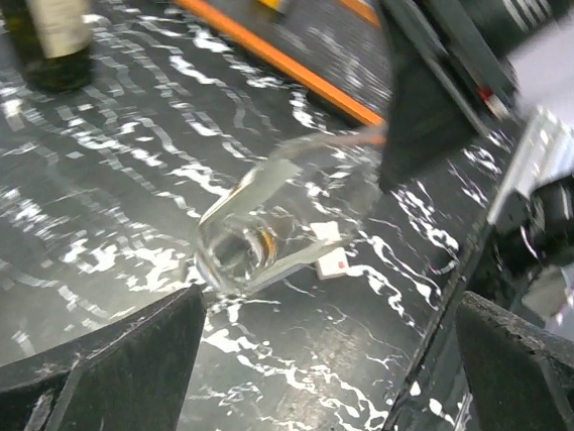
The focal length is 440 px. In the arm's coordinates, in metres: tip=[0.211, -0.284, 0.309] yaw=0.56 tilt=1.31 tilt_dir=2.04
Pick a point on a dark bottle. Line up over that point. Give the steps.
Dark bottle: pixel (45, 25)
Where the gripper would land: (225, 388)
Offset right in the image ≈ -0.197 m
Offset up in the image ≈ 0.286 m
Image right, in the arm's axes = (cos(yaw), sin(yaw)) = (cos(0.56), sin(0.56)) = (0.847, 0.531)
Image up, in the arm's axes = (-sin(yaw), cos(yaw)) = (-0.531, 0.847)
Move = offset right × image right + offset up × image up = -0.197 × (0.847, 0.531) + 0.286 × (-0.531, 0.847) = (-0.319, 0.138) m
New position = tip + move = (0.211, -0.284) + (-0.319, 0.138) = (-0.108, -0.146) m
Distance to move = √((-0.319)² + 0.138²) = 0.348 m
Lined up already (within 0.02 m)? 0.348 ≥ 0.02, so no
